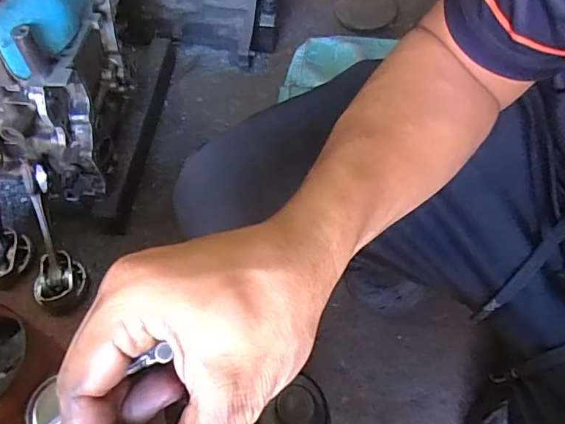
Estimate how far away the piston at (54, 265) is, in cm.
68.3
